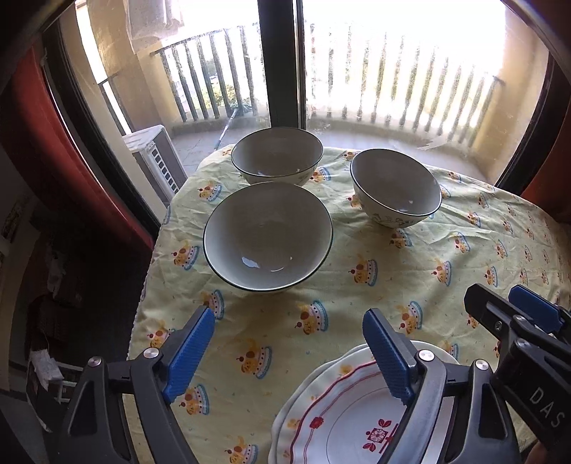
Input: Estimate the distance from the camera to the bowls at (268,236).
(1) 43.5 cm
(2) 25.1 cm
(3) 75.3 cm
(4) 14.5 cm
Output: (2)
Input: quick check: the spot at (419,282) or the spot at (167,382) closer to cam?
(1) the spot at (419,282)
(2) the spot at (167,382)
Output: (2)
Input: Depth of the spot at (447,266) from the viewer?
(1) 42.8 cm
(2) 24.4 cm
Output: (2)
